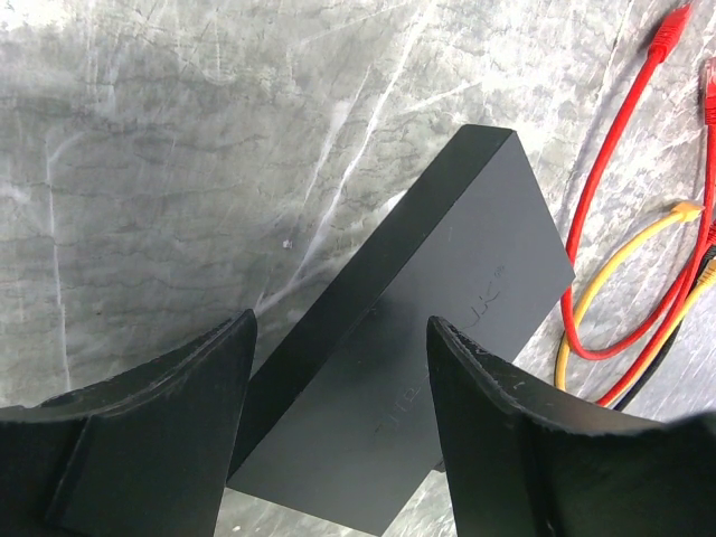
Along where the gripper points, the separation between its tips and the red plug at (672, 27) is 15.7 centimetres.
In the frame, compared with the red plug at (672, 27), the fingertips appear lower.
